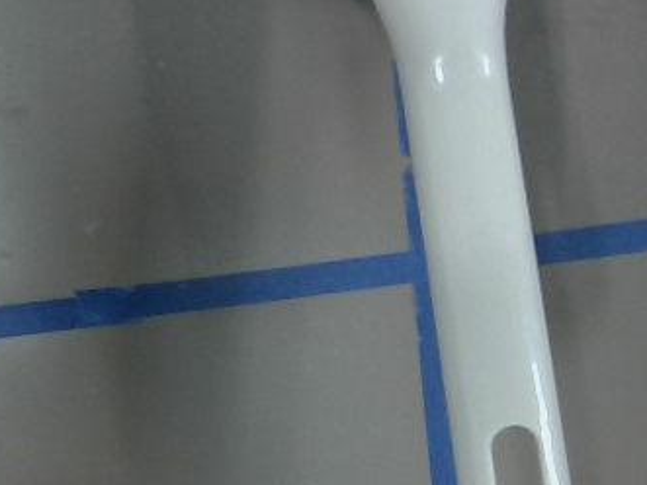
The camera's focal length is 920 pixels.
closer to viewer the spot at pixel [436, 163] vs the spot at pixel [388, 304]: the spot at pixel [436, 163]
the spot at pixel [436, 163] to the spot at pixel [561, 51] dist: 78 millimeters
the spot at pixel [634, 208] z distance from camera: 264 millimeters
the spot at pixel [561, 51] distance to camera: 253 millimeters
